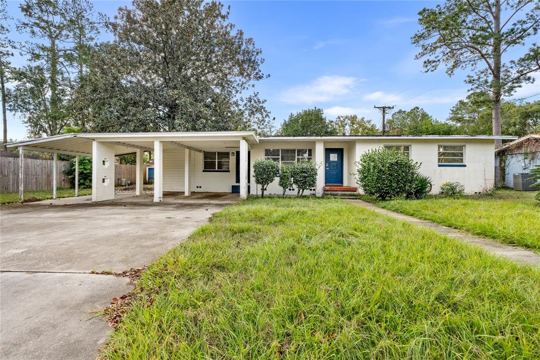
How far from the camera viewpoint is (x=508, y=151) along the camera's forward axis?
14125mm

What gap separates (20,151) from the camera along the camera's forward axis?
812cm

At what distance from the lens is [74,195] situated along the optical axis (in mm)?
10633

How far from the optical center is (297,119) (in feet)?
95.5

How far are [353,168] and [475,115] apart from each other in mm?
27774

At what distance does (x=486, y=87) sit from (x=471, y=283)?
19.2 m

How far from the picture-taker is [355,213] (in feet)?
16.9

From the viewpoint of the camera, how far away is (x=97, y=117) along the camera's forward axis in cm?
1365

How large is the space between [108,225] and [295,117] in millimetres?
27824

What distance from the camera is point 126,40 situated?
14.5 metres

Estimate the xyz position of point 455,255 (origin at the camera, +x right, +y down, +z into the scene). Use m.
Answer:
(2.00, 0.81, 2.48)

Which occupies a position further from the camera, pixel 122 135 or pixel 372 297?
pixel 122 135

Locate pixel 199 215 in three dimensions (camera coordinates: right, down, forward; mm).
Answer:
(-1760, 876, 5746)

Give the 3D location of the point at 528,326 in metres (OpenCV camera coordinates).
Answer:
(1.57, 0.89, 1.39)

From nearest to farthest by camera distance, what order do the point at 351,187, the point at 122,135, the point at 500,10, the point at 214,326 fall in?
1. the point at 214,326
2. the point at 122,135
3. the point at 351,187
4. the point at 500,10

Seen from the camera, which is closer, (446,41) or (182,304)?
(182,304)

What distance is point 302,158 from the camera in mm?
11344

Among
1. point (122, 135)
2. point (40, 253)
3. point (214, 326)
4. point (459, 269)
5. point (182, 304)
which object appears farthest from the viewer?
point (122, 135)

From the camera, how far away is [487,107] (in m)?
16.0

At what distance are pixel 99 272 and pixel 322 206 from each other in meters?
5.04

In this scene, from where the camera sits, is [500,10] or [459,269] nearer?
[459,269]

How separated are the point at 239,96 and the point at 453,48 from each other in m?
14.9

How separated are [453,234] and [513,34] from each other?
18.1 meters
